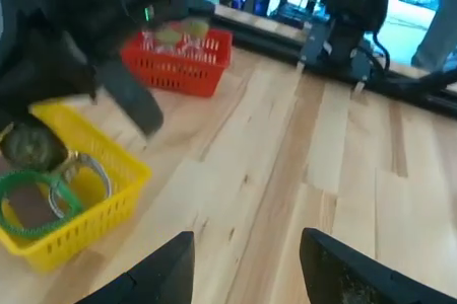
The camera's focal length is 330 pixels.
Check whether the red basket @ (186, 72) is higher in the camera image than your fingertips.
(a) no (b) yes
b

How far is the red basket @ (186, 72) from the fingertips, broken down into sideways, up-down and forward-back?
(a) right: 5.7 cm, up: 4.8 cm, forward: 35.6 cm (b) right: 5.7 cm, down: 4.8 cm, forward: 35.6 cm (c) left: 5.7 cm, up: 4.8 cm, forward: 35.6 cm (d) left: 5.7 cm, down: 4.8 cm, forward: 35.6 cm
c

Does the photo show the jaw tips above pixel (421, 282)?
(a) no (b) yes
b

